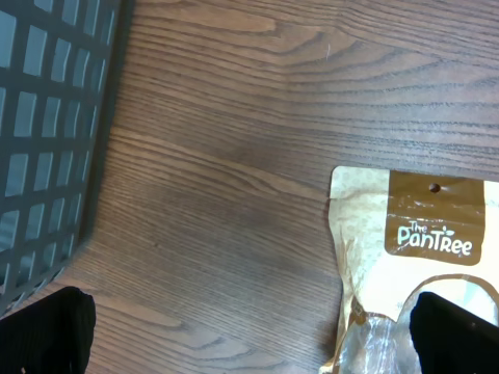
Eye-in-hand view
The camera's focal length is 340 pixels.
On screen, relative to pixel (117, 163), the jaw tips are lower.
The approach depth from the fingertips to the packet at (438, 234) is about 136 millimetres.
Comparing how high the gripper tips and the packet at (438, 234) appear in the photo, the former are lower.
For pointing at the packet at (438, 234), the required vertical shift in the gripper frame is down.
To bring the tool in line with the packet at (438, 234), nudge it right.
